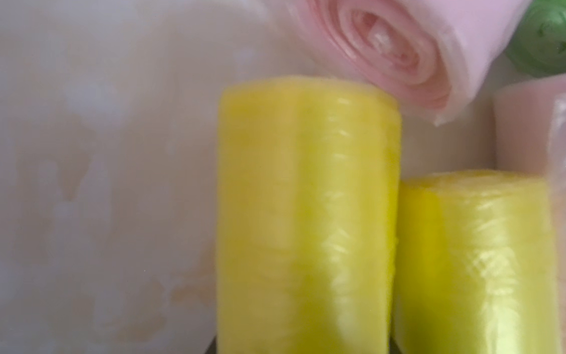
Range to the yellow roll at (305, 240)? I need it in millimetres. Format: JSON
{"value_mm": 63}

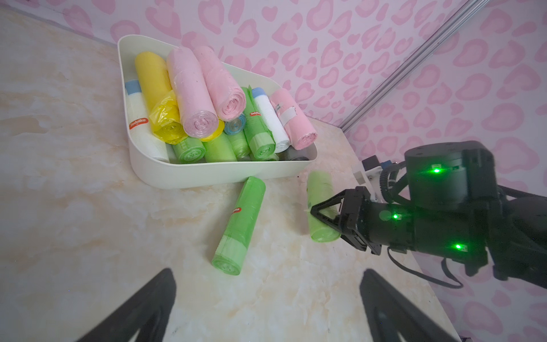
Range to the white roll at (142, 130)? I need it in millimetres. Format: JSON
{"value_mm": 270}

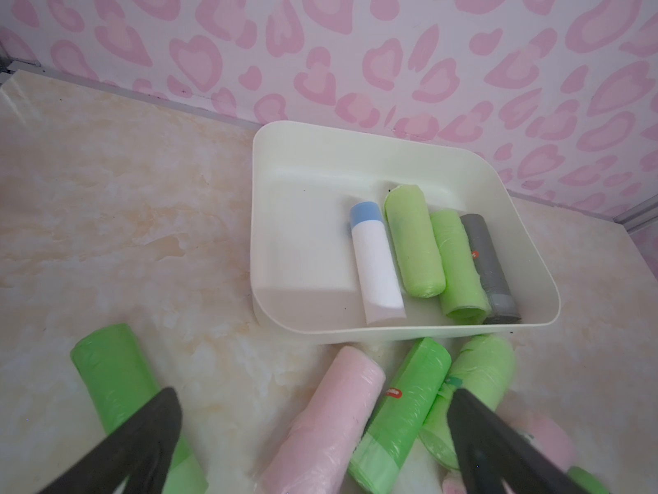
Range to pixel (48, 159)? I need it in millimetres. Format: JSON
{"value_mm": 313}

